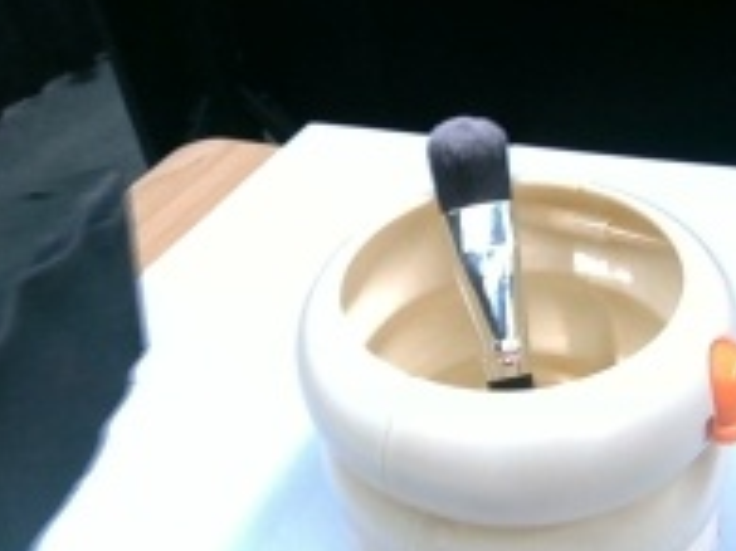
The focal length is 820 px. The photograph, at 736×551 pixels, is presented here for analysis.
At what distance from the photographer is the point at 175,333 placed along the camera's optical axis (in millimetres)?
359

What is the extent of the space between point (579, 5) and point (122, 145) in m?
1.573

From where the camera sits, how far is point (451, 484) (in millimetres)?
163

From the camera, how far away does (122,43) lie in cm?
130.2

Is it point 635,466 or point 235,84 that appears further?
point 235,84

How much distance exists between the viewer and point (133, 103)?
1.366 metres

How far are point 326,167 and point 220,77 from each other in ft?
3.084

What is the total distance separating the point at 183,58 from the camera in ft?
4.437

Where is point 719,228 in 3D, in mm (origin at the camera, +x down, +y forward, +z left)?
(-21, 349, -153)

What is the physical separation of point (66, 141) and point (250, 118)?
3.109ft

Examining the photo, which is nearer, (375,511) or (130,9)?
(375,511)

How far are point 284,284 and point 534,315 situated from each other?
0.162 m

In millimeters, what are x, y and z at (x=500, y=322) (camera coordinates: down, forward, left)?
(12, 206, -34)

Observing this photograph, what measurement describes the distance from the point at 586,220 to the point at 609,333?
31 mm

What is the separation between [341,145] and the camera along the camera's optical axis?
1.549 feet

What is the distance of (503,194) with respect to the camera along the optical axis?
0.705 feet

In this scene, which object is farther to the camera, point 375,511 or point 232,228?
point 232,228

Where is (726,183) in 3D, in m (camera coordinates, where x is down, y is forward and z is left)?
(-0.043, 0.375, -0.168)

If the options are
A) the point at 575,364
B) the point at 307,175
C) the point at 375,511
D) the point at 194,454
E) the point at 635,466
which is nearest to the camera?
the point at 635,466

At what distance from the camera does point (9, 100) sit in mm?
2281

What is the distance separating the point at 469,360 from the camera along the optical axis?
238mm

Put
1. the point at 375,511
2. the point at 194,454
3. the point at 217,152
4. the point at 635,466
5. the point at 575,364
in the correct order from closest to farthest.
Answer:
the point at 635,466, the point at 375,511, the point at 575,364, the point at 194,454, the point at 217,152

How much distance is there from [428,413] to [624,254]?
0.080 meters
